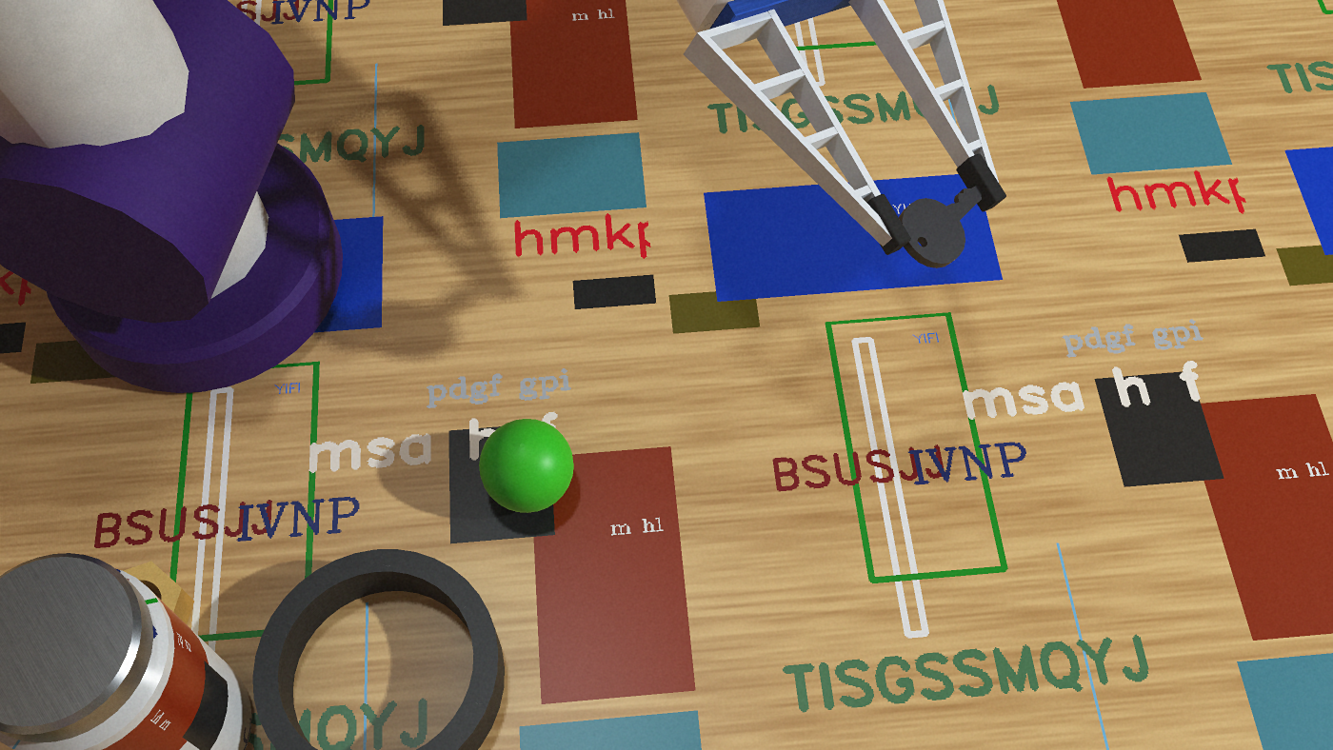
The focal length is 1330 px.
Width-wise, the ball comes in at 0.04 meters.
The ball has a depth from the camera of 0.54 meters.
From the lens, the key is about 0.47 meters away.
The roll of tape lies at roughly 0.54 meters from the camera.
